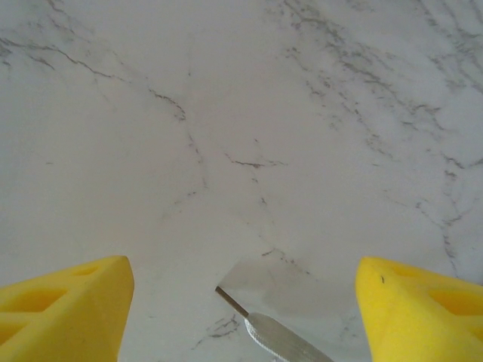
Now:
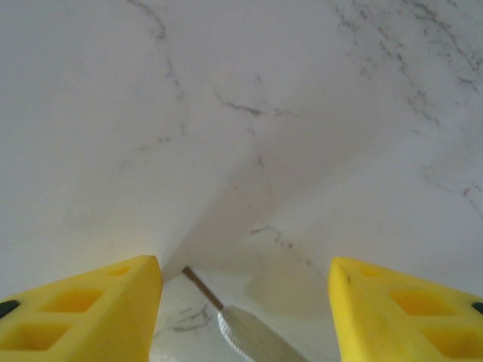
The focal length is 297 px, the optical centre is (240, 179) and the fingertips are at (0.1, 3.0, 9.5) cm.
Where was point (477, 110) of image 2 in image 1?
[418, 143]
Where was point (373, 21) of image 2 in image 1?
[334, 88]
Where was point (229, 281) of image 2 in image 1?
[250, 294]
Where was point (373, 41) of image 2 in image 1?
[336, 102]
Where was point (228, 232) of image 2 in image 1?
[245, 257]
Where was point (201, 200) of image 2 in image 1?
[223, 235]
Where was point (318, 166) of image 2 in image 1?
[307, 199]
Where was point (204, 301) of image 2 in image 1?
[233, 311]
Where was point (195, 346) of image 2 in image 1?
[230, 347]
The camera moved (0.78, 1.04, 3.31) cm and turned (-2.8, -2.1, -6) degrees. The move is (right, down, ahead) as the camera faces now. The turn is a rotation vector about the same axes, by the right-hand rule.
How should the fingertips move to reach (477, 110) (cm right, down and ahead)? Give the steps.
In image 1: (418, 143)
Lens distortion: small
Without the rotation = (418, 143) rotated by (2.8, 2.1, 6) degrees = (438, 147)
Disparity in x = 438 - 477 = -39 px
Pixels from centre = 438 - 240 = 198 px
Depth = (focal length × move right - pixels from centre × move ahead) / disparity = (297 × 0.78 - 198 × 3.31) / (-39) = (231.66 - 655.38) / (-39) = -423.72 / (-39) = 10.9 cm
Right of the camera = (x - centre x) × depth / focal length = (477 - 240) × 10.9 / 297 = 8.7 cm
Down from the camera = (y - centre y) × depth / focal length = (110 - 179) × 10.9 / 297 = -2.5 cm
From the fingertips = (right, down, depth) - fingertips = (8.7, -2.5, 10.9) - (0.1, 3.0, 9.5) = (8.6, -5.5, 1.4) cm
If I closed now, would that point be between the fingertips? no
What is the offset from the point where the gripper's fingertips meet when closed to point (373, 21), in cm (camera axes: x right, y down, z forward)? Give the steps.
In image 1: (334, 88)
Lens distortion: small
Without the rotation = (334, 88) rotated by (2.8, 2.1, 6) degrees = (358, 82)
Disparity in y = 82 - 21 = 61 px
Pixels from centre = 82 - 179 = -97 px
Depth = (focal length × move down - pixels from centre × move ahead) / disparity = (297 × 1.04 - (-97) × 3.31) / 61 = (308.88 - (-321.07)) / 61 = 629.95 / 61 = 10.3 cm
Right of the camera = (x - centre x) × depth / focal length = (373 - 240) × 10.3 / 297 = 4.6 cm
Down from the camera = (y - centre y) × depth / focal length = (21 - 179) × 10.3 / 297 = -5.5 cm
From the fingertips = (right, down, depth) - fingertips = (4.6, -5.5, 10.3) - (0.1, 3.0, 9.5) = (4.5, -8.5, 0.8) cm
If I closed now, would that point be between the fingertips? no
